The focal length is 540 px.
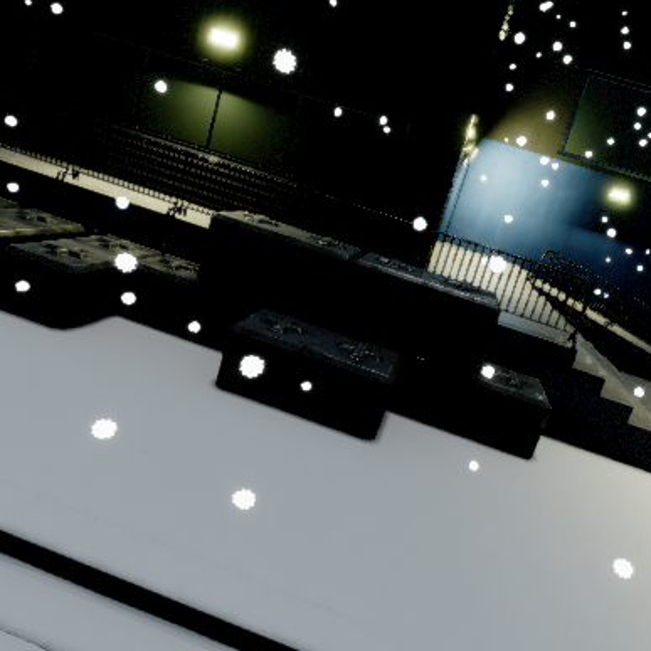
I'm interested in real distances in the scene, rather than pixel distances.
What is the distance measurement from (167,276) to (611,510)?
6.36 metres

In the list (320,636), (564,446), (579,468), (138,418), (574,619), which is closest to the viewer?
(320,636)

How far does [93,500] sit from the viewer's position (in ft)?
14.6

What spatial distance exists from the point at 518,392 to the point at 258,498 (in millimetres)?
3628

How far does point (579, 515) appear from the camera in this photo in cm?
593

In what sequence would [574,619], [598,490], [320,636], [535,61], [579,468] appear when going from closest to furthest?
[320,636] < [574,619] < [598,490] < [579,468] < [535,61]

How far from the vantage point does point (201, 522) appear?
14.7ft

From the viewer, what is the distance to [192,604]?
12.4 feet

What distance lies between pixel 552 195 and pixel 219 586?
15.5 metres

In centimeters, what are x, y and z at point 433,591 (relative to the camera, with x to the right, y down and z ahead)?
(87, 203, 432)

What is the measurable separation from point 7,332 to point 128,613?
4078 millimetres

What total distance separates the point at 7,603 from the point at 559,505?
5.13m

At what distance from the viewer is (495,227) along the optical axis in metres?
16.6

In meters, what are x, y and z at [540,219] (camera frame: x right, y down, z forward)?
(6.90, -3.41, 16.16)

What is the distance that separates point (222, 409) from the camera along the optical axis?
620 cm

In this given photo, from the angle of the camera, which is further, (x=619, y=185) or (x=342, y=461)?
(x=619, y=185)

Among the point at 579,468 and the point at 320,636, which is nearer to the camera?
the point at 320,636

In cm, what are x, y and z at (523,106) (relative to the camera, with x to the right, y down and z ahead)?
(620, -682, 1549)

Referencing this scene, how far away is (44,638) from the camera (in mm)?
3595

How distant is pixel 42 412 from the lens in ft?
17.6

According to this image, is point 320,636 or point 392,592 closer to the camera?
point 320,636

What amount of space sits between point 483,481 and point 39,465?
170 inches

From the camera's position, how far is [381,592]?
4.20 m
